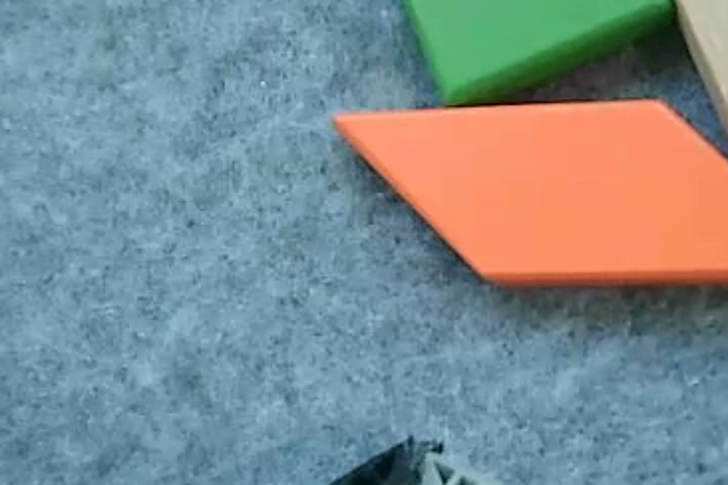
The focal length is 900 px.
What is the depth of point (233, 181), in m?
0.146
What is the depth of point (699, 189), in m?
0.121
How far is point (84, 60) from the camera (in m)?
0.153
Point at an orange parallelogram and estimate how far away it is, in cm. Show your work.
Position in the image: (601, 191)
Endpoints: (586, 104), (586, 283)
Apparent span = 283 - 104 = 179 px
Physical span ≈ 2.5 cm
Distance = focal length × physical span / apparent span = 900 × 2.5 / 179 = 12.6 cm
